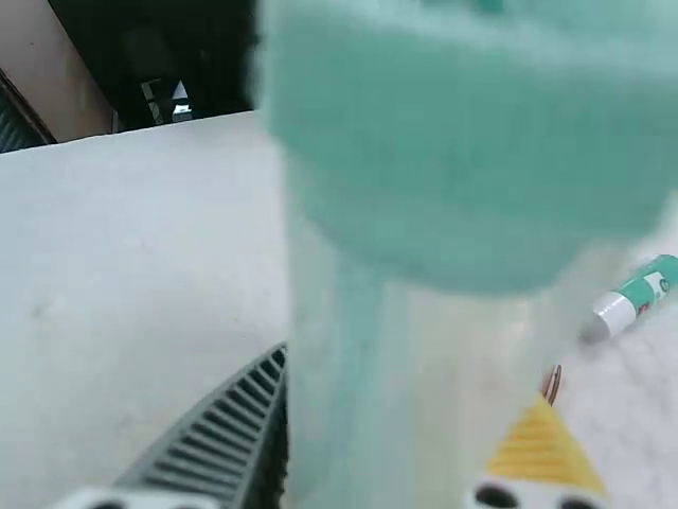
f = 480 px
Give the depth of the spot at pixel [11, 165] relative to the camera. 422 mm.
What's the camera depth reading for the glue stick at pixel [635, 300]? 255 mm.
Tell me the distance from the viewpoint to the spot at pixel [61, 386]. 265 mm.
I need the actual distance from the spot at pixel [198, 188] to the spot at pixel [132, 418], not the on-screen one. 192 mm.
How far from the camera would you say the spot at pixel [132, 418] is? 249 mm.
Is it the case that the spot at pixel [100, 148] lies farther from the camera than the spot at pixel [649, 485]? Yes.
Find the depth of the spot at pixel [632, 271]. 290 mm.
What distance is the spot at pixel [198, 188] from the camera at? 383 mm.
